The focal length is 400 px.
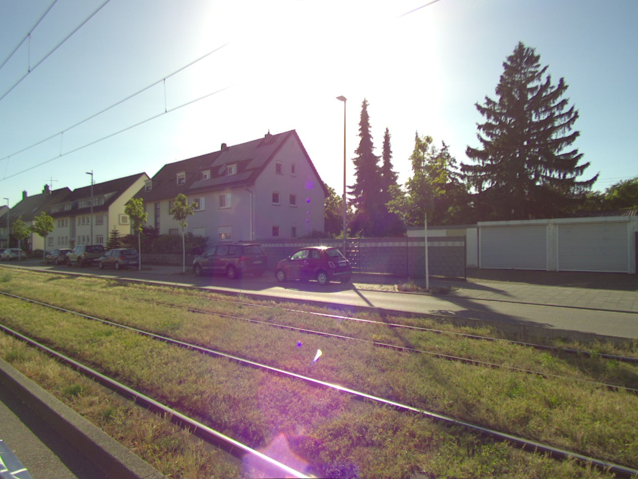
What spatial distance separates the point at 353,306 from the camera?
10.3 metres

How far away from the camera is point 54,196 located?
241 ft

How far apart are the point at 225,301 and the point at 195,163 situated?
37.0m

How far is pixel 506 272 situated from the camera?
1890 centimetres

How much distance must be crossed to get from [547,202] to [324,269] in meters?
25.8

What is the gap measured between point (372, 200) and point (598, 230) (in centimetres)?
1731

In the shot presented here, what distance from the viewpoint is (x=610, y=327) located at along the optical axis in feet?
25.2

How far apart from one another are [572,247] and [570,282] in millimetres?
2964

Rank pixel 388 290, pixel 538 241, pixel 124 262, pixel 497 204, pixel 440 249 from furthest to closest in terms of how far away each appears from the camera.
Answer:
pixel 497 204 > pixel 124 262 > pixel 538 241 > pixel 440 249 > pixel 388 290

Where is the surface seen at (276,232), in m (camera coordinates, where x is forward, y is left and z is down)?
(35.17, 3.78, -0.59)

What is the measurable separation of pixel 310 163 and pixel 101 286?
84.5 ft

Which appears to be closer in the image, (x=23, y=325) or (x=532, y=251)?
(x=23, y=325)

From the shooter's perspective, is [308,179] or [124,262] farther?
[308,179]

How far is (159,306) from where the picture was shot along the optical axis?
10575 mm

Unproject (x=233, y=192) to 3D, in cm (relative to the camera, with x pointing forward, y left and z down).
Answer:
(3453, 757, -403)

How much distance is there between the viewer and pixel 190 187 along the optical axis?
39.1m

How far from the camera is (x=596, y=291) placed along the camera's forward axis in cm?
1357

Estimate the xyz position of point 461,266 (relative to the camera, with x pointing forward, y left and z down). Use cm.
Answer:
(1637, -573, 108)

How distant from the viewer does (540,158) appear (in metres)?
33.5

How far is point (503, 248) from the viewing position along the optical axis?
63.8 feet

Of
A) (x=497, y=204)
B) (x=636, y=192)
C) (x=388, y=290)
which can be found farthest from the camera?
(x=636, y=192)

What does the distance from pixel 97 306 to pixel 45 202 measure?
80.4m

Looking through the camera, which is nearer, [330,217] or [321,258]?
[321,258]
